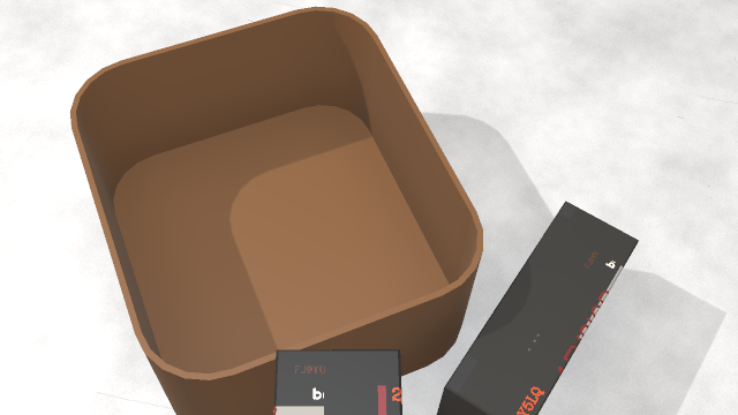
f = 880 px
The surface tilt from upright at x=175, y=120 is 0 deg.
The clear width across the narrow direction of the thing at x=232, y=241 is 0.151 meters.
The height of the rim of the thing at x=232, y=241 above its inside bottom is 0.079 meters.
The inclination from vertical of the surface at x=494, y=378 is 90 deg.
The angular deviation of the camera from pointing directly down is 31 deg.
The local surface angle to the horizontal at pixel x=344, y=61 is 90 deg.
